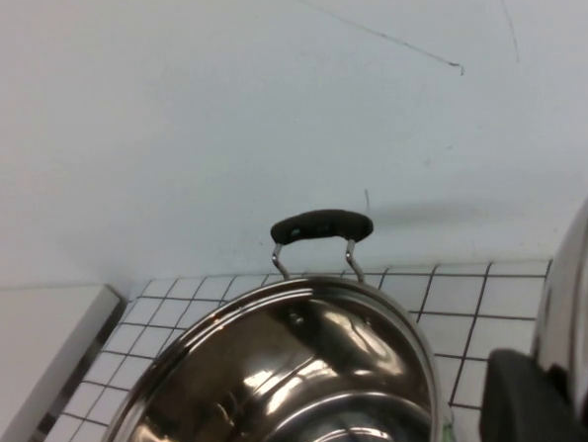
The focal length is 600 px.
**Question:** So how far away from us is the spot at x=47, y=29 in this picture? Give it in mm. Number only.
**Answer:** 488

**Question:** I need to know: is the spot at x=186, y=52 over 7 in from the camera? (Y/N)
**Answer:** Y.

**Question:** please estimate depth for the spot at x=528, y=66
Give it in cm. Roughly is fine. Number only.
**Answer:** 37

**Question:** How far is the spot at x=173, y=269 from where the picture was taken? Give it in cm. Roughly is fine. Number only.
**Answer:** 71

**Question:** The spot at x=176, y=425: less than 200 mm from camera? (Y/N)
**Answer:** N.

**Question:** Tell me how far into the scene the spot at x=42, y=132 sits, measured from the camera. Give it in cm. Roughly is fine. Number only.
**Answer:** 60

